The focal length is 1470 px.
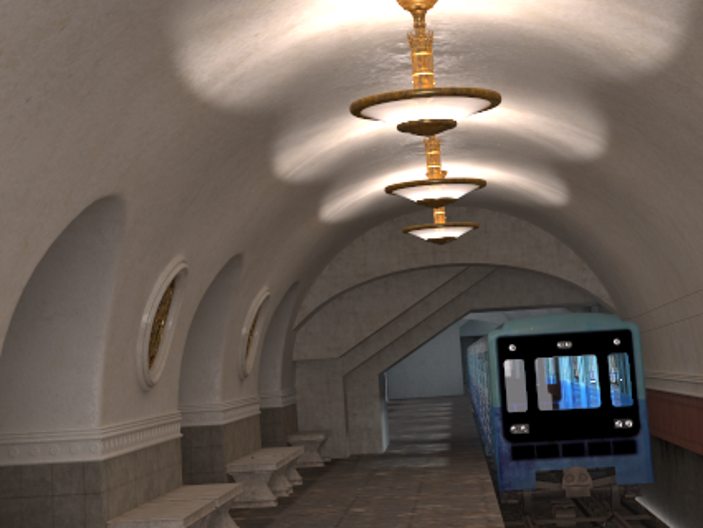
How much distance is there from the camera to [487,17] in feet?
34.1

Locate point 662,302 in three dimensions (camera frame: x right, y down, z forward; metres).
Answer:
(3.90, 0.46, 18.67)

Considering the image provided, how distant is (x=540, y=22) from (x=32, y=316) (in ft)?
14.9

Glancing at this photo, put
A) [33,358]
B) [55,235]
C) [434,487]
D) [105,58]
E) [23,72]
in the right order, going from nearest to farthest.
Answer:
[23,72], [105,58], [55,235], [33,358], [434,487]

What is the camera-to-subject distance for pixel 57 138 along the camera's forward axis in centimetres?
833

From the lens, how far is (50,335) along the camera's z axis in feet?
37.9

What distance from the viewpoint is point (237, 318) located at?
58.9ft

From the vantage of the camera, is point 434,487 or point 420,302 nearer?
point 434,487

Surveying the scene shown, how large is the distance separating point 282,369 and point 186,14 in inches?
615

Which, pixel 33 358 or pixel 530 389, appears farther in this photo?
pixel 530 389

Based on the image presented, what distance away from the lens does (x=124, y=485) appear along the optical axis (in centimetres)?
1230

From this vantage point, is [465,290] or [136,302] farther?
[465,290]

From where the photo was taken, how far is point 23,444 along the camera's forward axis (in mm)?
11592

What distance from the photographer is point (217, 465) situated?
17492mm

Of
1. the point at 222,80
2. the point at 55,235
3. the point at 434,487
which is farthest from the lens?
the point at 434,487

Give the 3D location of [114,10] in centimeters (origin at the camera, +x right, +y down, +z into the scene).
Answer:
(-123, -131, 752)

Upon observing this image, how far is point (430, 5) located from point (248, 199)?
5132 mm

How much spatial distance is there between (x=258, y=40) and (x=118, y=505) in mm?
4331

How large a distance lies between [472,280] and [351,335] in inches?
93.2

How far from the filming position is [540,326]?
2119cm

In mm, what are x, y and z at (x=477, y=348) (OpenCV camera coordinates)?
(2675, 1772, 31713)

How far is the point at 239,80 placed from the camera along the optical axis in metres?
10.4

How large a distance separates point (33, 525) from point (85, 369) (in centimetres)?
124
